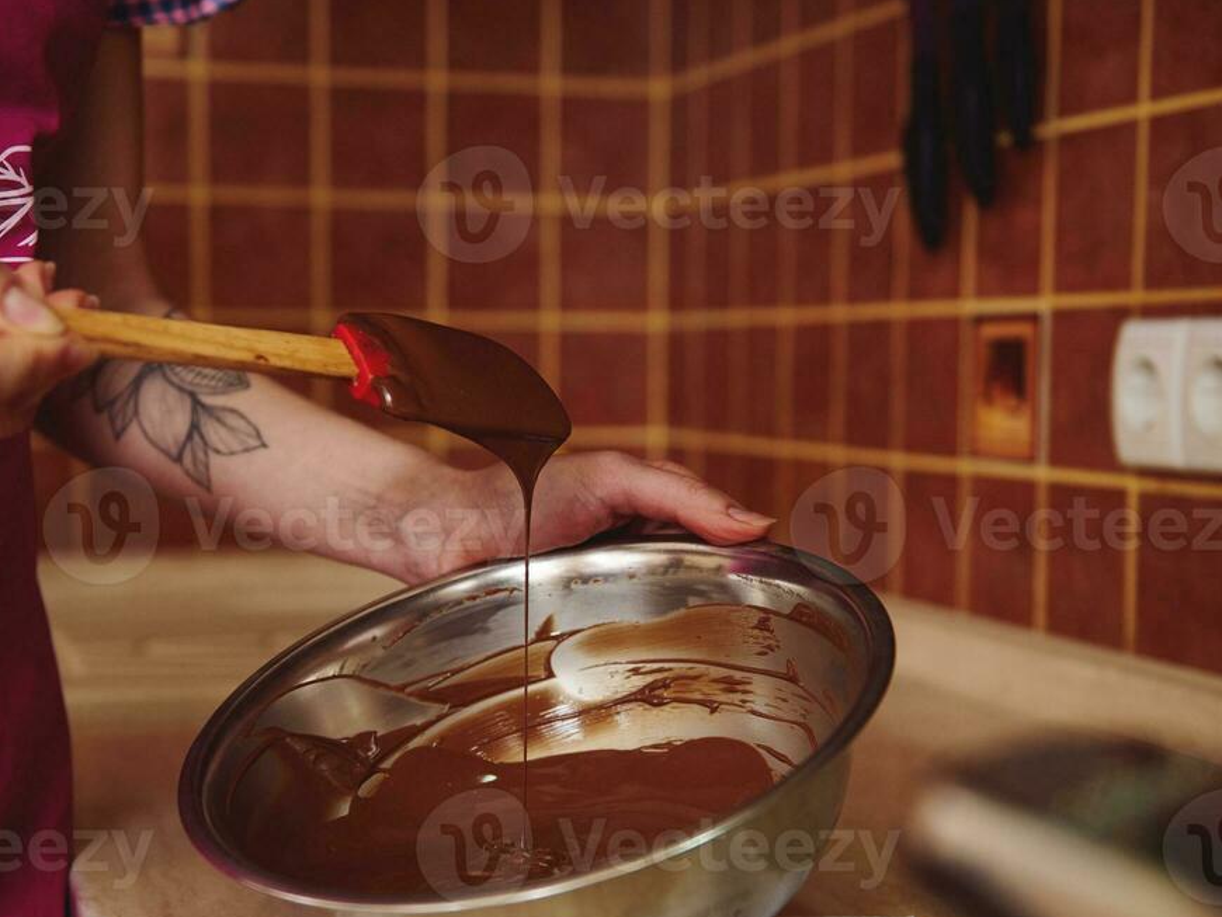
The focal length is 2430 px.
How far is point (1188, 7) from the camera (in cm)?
113.5
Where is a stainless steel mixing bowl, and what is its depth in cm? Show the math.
Position in the image: (583, 905)
Opposite edges: (204, 848), (881, 700)
Size in pixels = √((881 - 204)² + (848 - 700)²) = 693 px
Actual size ≈ 21.8 cm
Distance from the camera = focal length × actual size / size in pixels = 2430 × 21.8 / 693 = 76.4 cm
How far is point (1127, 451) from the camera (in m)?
1.18
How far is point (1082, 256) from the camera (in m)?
1.23
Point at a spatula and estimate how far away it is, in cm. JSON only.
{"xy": [356, 348], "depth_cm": 83.8}
